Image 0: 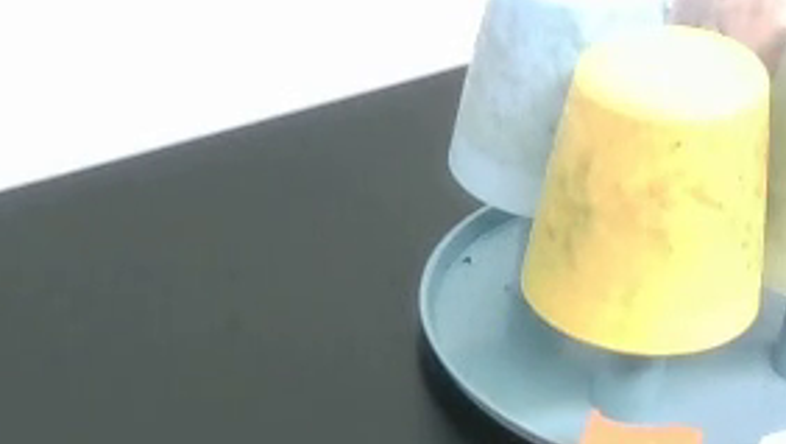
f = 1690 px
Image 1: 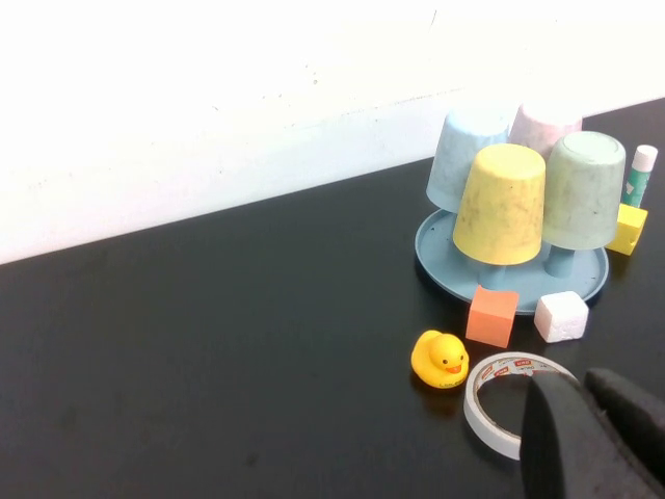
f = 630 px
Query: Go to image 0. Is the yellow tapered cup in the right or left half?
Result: right
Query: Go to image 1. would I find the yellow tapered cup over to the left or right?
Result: right
